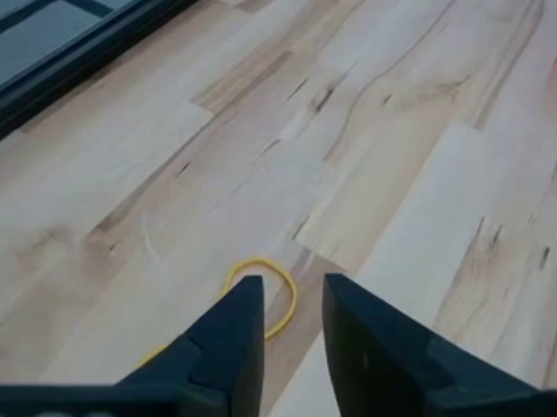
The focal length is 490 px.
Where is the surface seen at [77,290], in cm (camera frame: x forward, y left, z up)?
(23.8, 10.1, -4.1)

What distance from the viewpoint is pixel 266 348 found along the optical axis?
22.8 centimetres

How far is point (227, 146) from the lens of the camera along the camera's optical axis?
0.31m

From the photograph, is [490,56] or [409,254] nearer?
[409,254]

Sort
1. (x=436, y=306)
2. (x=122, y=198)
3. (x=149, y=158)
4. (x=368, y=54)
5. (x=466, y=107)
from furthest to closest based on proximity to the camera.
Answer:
(x=368, y=54) → (x=466, y=107) → (x=149, y=158) → (x=122, y=198) → (x=436, y=306)

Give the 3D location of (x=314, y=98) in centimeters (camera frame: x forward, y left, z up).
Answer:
(34.0, -2.5, 7.6)

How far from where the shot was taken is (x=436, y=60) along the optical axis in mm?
377

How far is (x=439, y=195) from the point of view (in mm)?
294

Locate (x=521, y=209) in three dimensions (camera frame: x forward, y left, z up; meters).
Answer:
(0.292, -0.143, -0.001)

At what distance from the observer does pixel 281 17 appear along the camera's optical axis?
1.311ft

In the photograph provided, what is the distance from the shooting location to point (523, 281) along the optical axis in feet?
0.86

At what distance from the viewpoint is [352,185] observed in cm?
29.4

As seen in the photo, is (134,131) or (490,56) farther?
(490,56)

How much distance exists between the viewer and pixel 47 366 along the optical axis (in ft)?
0.70

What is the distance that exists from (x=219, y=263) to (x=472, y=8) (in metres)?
0.33

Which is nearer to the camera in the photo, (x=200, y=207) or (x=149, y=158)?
(x=200, y=207)

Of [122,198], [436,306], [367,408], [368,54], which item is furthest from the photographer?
[368,54]

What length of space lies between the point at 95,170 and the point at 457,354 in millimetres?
258

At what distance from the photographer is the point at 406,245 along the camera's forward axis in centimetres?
27.1

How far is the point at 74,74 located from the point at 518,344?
313 mm

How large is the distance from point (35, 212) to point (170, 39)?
17.7 cm

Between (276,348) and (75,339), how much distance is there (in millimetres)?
95

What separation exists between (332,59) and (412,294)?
0.646ft
